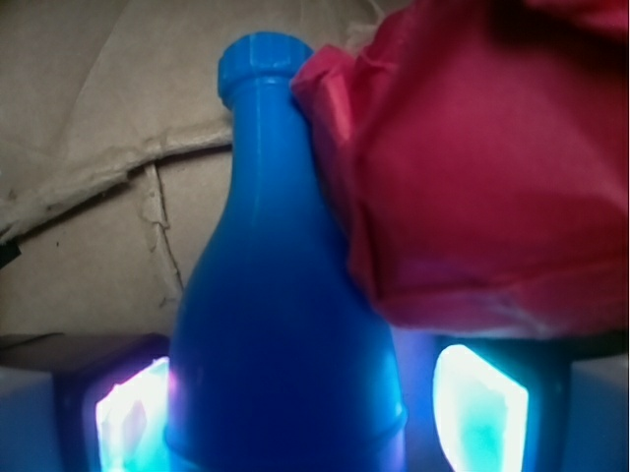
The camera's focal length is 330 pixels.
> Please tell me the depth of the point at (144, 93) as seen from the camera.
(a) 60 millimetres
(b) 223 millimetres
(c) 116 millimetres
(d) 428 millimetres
a
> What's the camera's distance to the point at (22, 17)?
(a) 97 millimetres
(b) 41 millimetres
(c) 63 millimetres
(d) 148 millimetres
c
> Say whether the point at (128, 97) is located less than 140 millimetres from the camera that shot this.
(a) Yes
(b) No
a
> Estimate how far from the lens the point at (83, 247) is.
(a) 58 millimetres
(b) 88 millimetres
a
